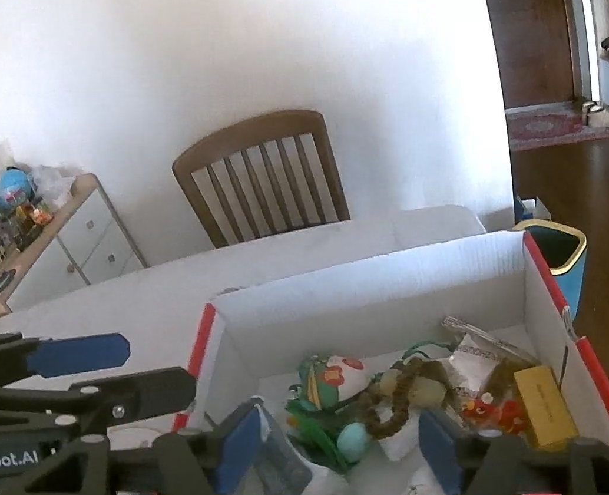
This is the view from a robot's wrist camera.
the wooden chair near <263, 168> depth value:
1.29 meters
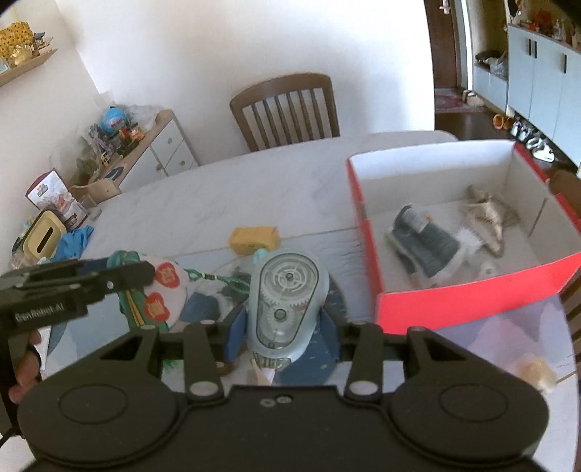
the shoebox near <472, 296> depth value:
0.20 meters
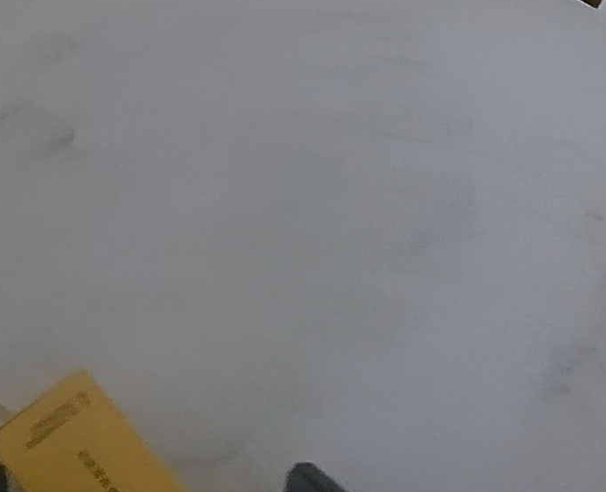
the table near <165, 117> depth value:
0.23 meters
